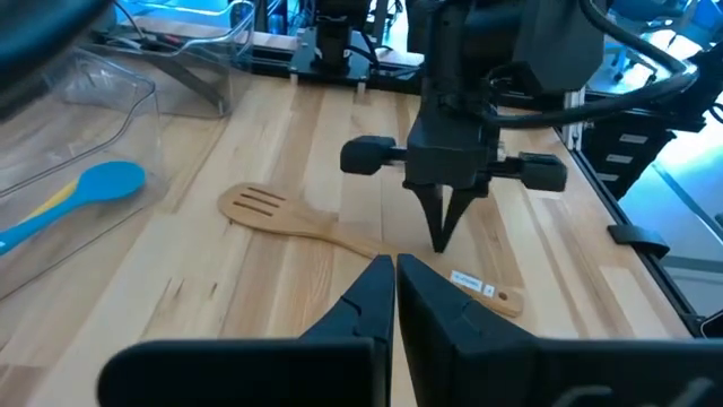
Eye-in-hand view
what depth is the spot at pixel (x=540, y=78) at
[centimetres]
21.3 cm
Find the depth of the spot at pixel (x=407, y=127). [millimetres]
520 mm
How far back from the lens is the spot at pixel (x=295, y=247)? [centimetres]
33.7 cm
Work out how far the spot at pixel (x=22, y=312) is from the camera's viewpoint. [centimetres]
26.3 cm
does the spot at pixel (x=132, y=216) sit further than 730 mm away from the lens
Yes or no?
No
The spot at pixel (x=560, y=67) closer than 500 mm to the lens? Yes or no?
Yes
